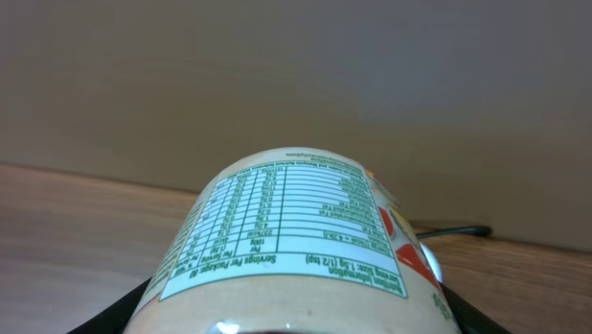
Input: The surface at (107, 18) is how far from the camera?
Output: 20.0 cm
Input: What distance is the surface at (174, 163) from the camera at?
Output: 31.0 cm
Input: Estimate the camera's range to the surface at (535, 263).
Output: 28.3 cm
